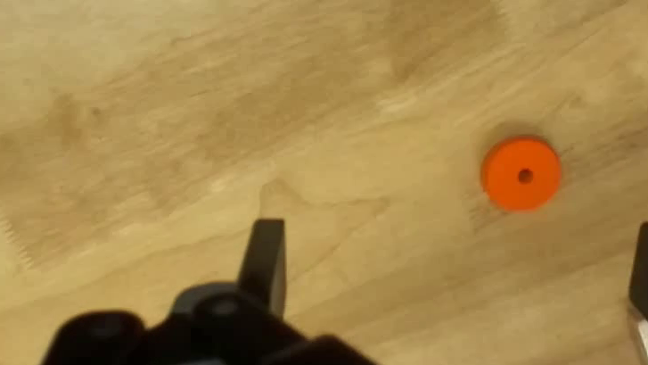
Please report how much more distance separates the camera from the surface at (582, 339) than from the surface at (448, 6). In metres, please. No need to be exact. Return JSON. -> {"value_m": 0.05}
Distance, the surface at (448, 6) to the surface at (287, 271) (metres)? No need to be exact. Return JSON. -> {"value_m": 0.16}
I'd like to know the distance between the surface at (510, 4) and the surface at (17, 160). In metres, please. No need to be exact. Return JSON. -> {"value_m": 0.25}
